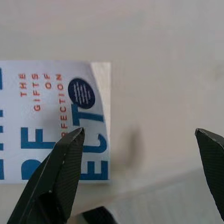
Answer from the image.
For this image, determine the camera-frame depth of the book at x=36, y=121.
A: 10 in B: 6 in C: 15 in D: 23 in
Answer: B
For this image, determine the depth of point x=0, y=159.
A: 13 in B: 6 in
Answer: B
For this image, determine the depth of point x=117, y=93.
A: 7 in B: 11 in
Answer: A
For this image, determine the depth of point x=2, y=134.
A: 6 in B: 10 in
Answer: A
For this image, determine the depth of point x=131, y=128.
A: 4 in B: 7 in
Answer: B
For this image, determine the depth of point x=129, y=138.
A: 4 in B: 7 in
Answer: B
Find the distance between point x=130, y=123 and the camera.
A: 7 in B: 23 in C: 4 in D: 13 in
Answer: A
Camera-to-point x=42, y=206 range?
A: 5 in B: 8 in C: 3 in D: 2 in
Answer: C
